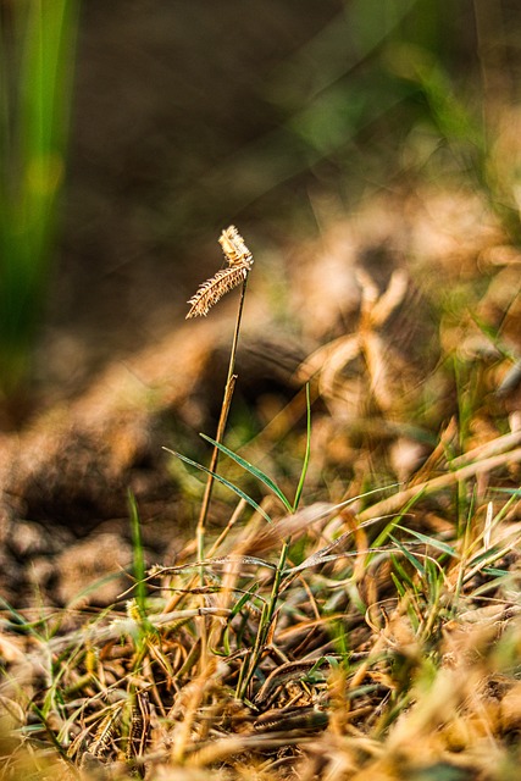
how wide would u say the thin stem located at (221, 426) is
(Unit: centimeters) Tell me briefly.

Around 0.1cm, I'd say.

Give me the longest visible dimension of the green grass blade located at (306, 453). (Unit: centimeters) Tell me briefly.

2.5cm or so.

